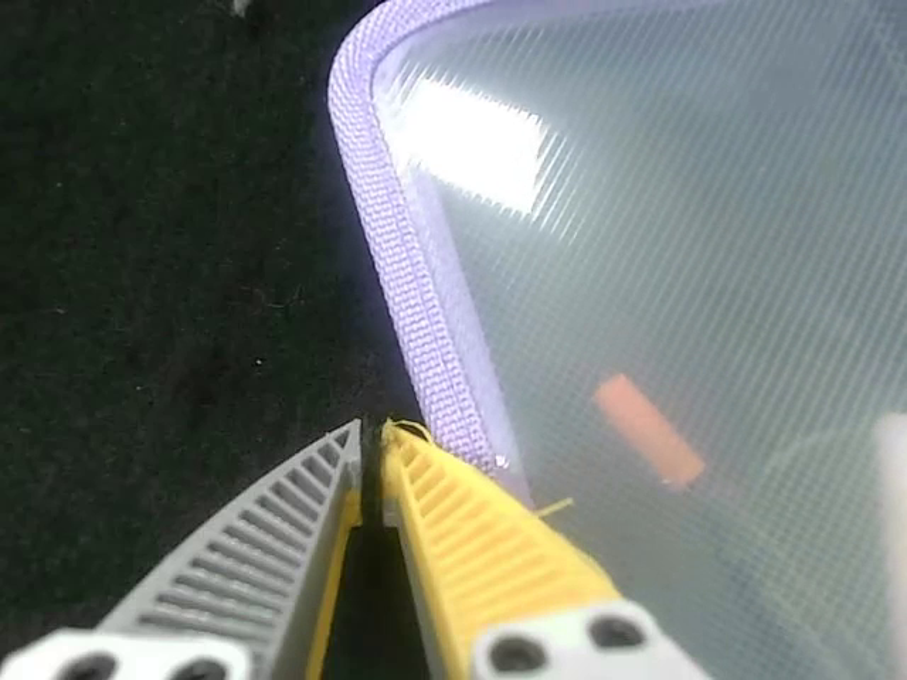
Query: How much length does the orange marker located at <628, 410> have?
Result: 29 mm
